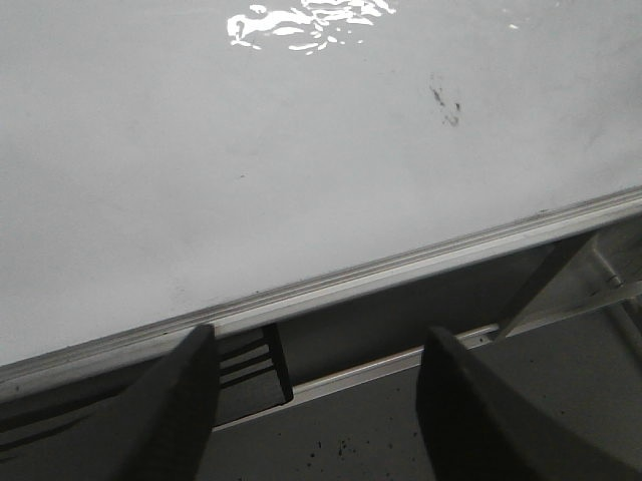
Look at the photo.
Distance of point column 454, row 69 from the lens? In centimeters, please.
25.3 cm
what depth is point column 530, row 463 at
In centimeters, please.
6.6 cm
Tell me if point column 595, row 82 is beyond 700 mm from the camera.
nope
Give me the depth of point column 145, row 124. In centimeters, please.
22.5 cm
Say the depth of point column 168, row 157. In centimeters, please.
23.3 cm
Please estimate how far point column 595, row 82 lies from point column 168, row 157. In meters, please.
0.232 m
